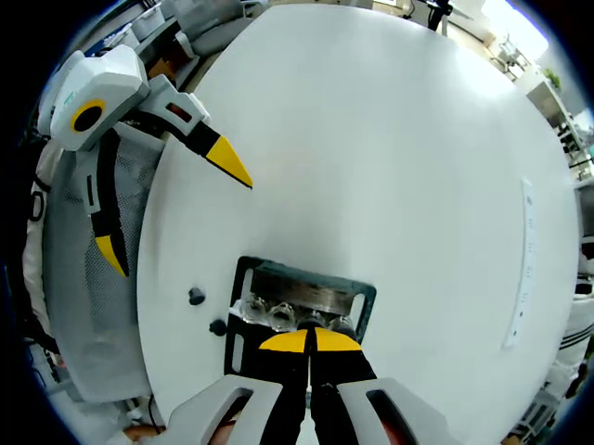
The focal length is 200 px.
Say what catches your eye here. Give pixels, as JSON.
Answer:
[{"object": "little glass bottles", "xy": [278, 314]}]

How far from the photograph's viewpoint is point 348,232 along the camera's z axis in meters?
0.186

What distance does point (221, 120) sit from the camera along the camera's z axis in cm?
20.4

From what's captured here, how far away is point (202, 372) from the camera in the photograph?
18.2 cm

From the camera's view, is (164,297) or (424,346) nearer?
(424,346)

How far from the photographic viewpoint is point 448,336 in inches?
6.68

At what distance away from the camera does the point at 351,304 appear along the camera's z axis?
13.9cm

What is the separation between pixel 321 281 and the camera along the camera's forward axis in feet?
0.505

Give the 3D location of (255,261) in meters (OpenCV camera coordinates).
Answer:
(-0.049, 0.024, 0.183)

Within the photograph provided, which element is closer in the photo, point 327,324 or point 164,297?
point 327,324

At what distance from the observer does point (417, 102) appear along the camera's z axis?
0.631ft

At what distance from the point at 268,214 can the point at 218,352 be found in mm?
170

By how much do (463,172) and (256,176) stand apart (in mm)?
253

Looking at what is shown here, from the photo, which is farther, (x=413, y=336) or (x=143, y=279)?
(x=143, y=279)

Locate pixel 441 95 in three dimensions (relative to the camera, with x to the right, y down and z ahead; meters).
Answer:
(0.209, -0.219, 0.192)

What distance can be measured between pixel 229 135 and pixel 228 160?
0.324 feet

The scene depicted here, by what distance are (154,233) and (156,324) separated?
12.5cm

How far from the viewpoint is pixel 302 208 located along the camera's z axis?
19.0 cm
